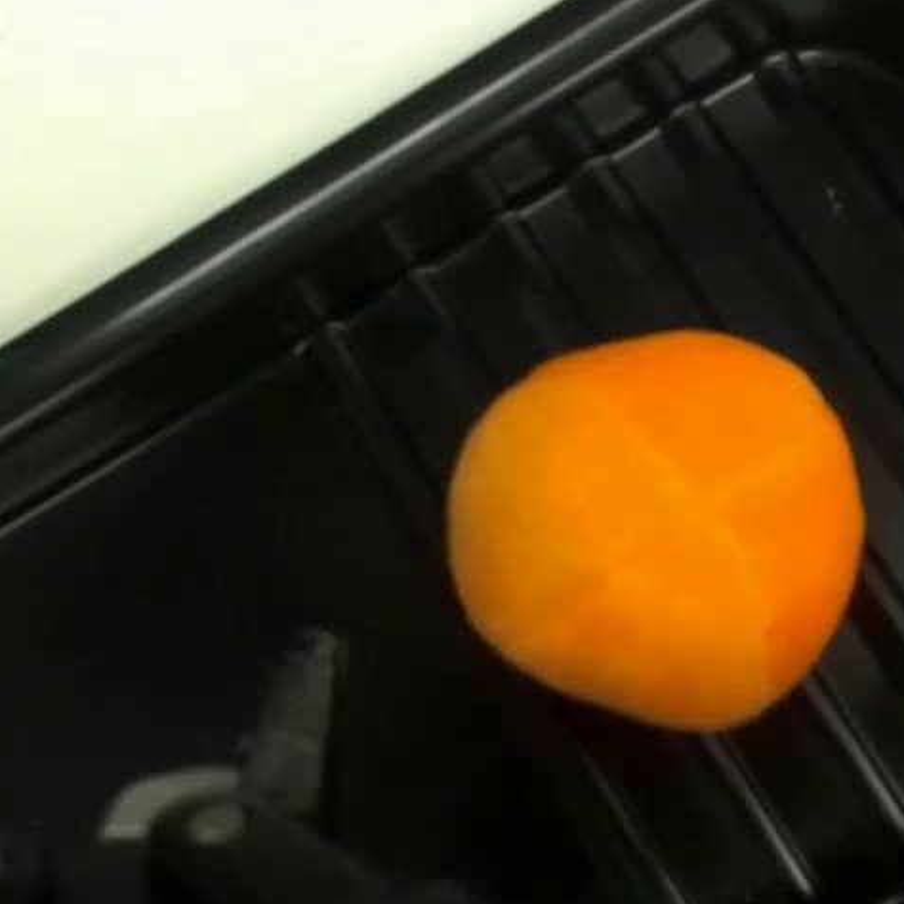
Question: What's the distance to the orange plush toy from the camera position?
1. 84 millimeters 2. 175 millimeters
Answer: 2

Question: What's the distance to the black rectangular tray from the camera position?
1. 806 millimeters 2. 207 millimeters 3. 512 millimeters 4. 325 millimeters
Answer: 2

Question: The orange plush toy: how wide?
1. 27 millimeters 2. 118 millimeters 3. 247 millimeters 4. 56 millimeters
Answer: 4

